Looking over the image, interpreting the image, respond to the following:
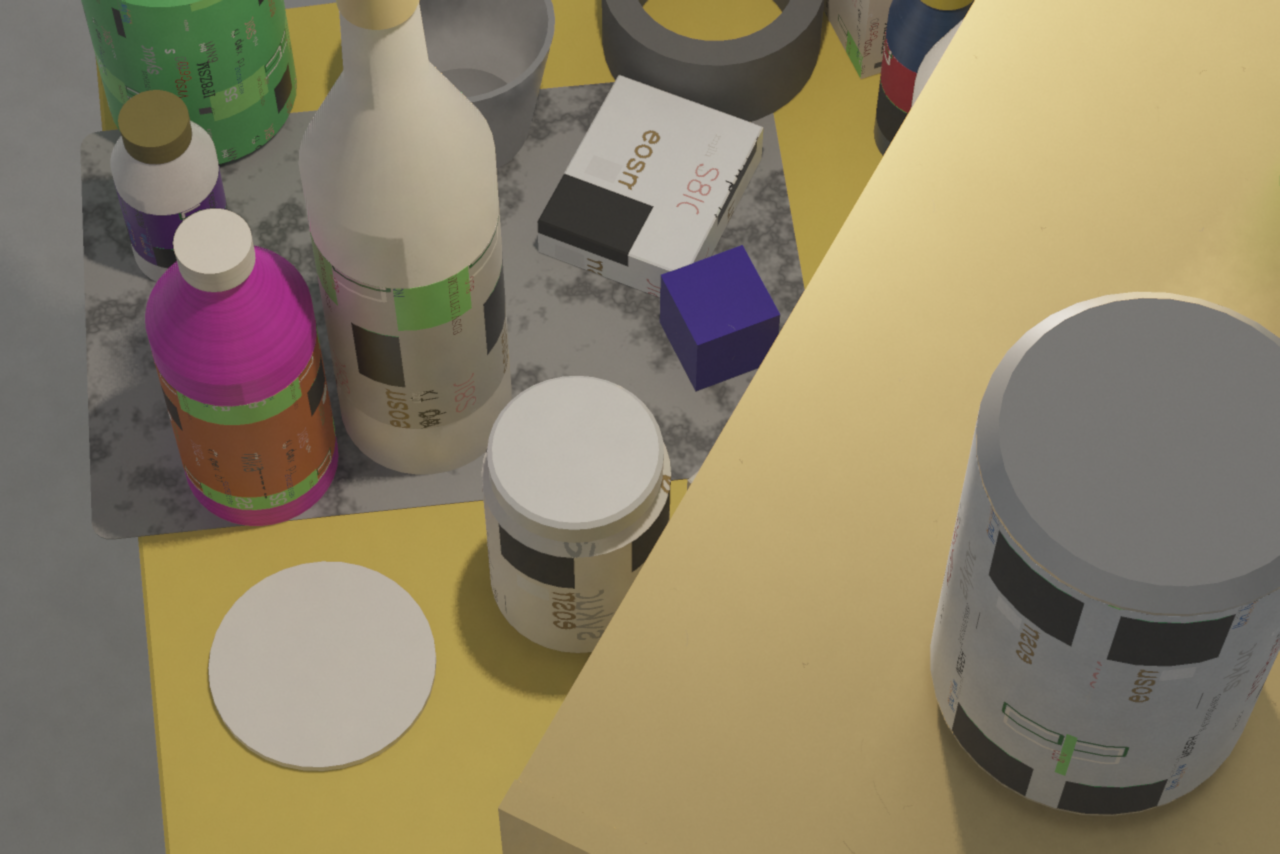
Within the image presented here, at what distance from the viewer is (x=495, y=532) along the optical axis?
1.157 meters

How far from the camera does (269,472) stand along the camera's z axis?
1.208 meters

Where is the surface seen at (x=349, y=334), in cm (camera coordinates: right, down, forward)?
(-11.8, -3.8, 117.5)

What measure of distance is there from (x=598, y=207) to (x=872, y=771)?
0.670 meters

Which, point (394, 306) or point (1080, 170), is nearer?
point (1080, 170)

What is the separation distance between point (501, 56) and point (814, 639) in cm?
72.2

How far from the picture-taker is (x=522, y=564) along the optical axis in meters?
1.156

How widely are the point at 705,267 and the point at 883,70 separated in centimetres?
12.7

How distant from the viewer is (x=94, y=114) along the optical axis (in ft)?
7.176

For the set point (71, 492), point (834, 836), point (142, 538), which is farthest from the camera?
point (71, 492)

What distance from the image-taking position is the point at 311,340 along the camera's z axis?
1164 millimetres

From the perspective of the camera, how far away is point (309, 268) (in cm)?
131.3

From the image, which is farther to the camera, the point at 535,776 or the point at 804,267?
the point at 804,267

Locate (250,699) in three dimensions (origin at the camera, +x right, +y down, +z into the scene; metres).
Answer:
(-0.162, 0.113, 1.202)

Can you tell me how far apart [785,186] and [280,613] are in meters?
0.312

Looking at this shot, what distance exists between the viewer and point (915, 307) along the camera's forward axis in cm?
71.8

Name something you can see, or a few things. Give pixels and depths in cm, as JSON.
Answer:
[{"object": "jar", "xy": [572, 506], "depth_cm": 112.5}, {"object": "cube", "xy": [718, 317], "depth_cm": 125.3}]

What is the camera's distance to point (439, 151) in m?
1.084
